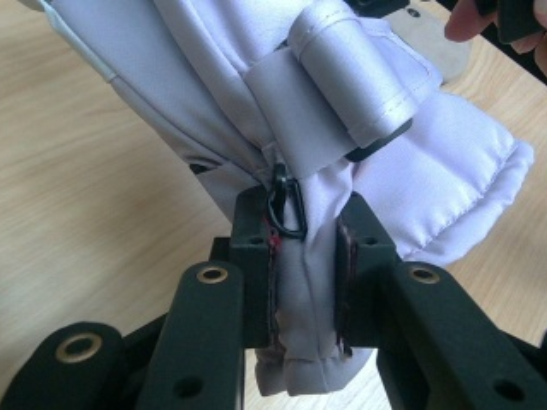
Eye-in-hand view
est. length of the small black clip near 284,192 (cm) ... 2
